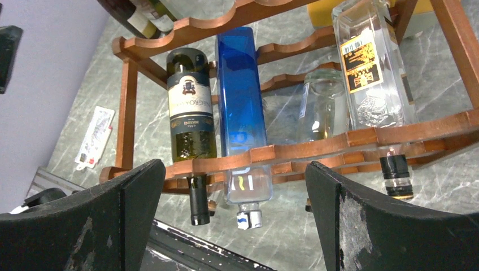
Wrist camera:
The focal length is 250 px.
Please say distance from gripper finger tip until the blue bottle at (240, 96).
~221 mm.
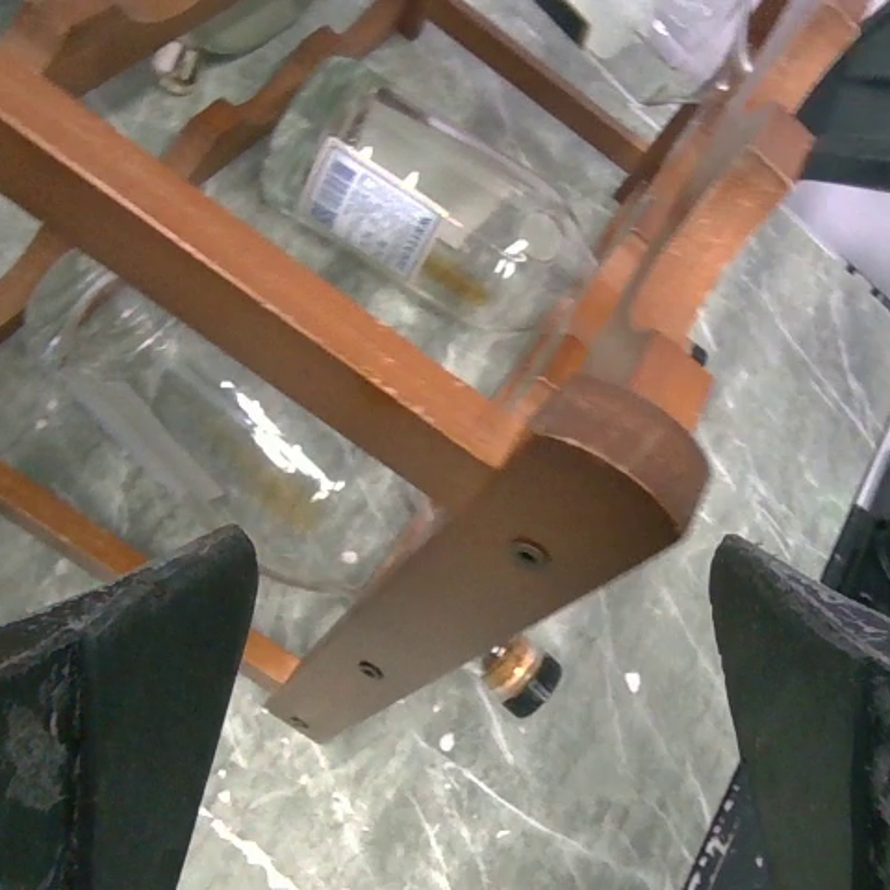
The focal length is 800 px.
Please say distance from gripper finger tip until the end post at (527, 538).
~10 mm.
